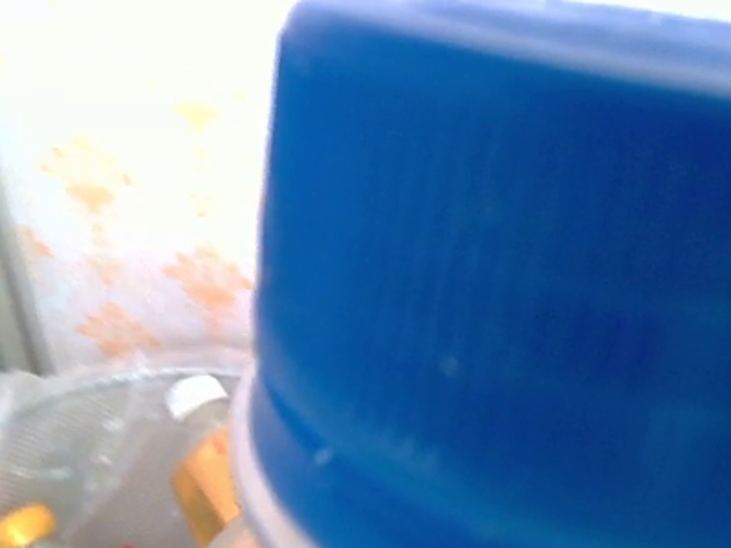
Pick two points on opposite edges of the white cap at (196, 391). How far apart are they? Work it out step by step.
True size ≈ 3.2 cm
Endpoints: (167, 407), (218, 381)
Size in the image = √((218 − 167)² + (407 − 381)²) = 57 px
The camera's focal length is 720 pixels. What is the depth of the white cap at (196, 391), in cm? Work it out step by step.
Distance from the camera = focal length × true size ÷ size in the image = 720 × 3.2 ÷ 57 = 40.4 cm
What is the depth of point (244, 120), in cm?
40.5
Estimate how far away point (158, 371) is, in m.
0.402
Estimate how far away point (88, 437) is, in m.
0.395
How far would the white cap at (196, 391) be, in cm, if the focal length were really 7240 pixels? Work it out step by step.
Distance from the camera = focal length × true size ÷ size in the image = 7240 × 3.2 ÷ 57 = 406.5 cm
